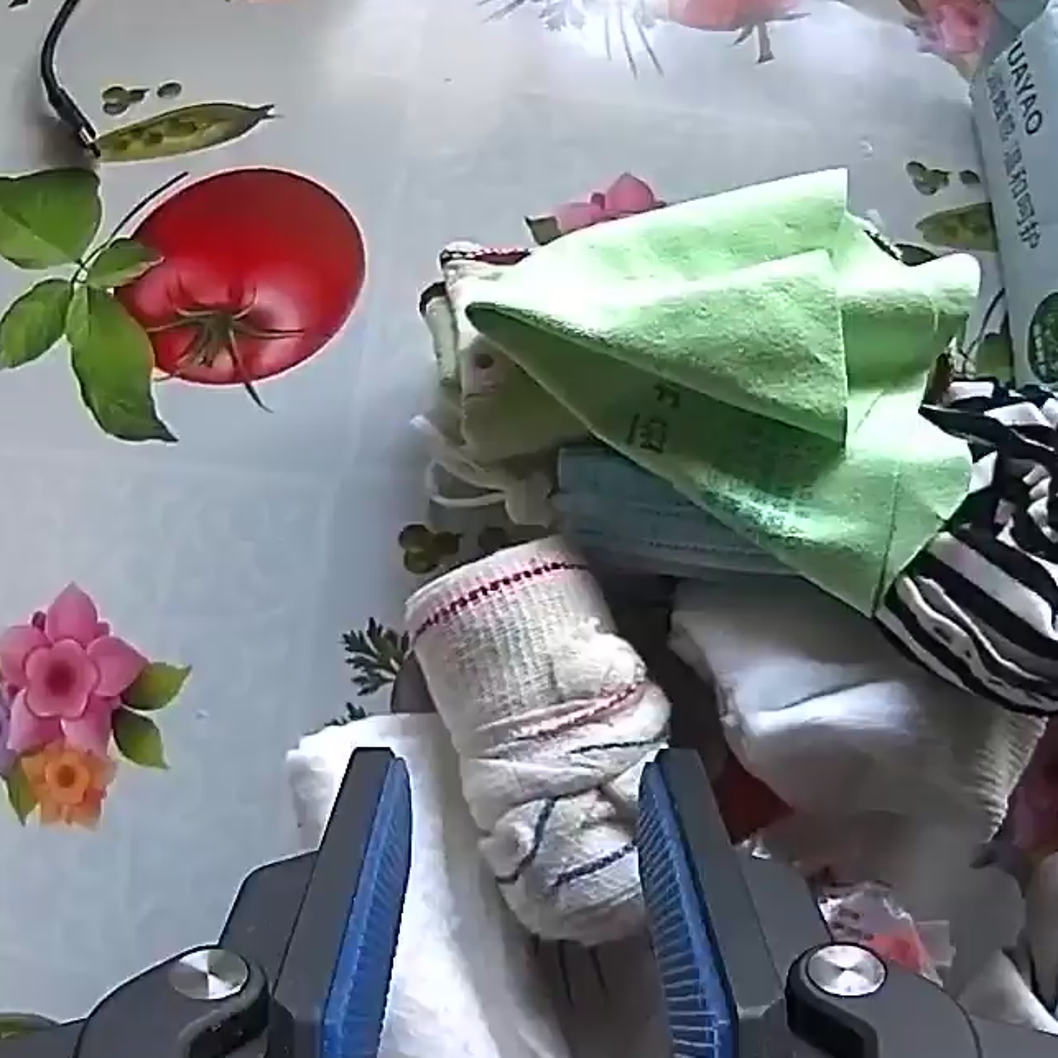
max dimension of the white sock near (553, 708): 0.077 m
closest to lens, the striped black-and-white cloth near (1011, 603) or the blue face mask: the striped black-and-white cloth
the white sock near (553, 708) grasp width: 0.043 m
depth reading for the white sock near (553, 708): 0.188 m
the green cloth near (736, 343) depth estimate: 0.188 m
